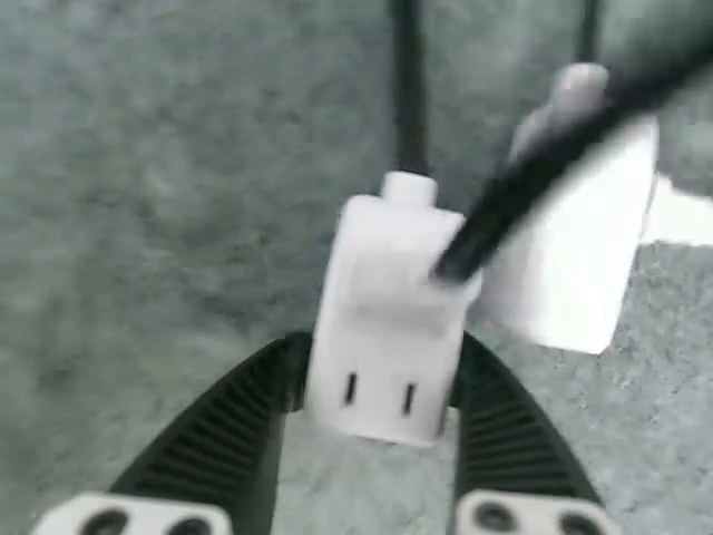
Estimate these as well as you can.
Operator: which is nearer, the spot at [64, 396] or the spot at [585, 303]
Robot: the spot at [585, 303]
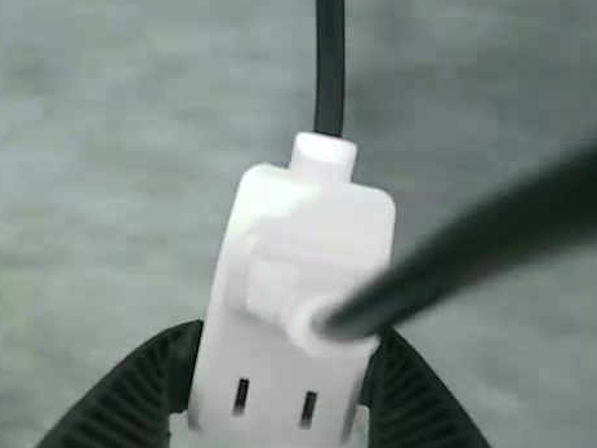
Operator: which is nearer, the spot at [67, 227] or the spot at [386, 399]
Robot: the spot at [386, 399]
